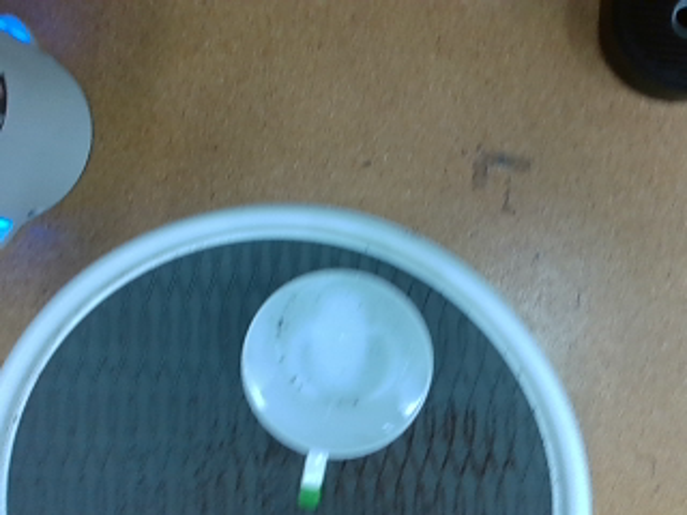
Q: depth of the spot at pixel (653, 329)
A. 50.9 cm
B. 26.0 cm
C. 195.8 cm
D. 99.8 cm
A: A
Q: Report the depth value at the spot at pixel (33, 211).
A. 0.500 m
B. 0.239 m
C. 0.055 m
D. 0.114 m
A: A
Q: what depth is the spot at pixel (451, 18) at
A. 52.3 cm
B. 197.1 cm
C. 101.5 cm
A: A
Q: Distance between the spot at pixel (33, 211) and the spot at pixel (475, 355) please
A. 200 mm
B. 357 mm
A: B
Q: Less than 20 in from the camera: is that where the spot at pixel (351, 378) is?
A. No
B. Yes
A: B
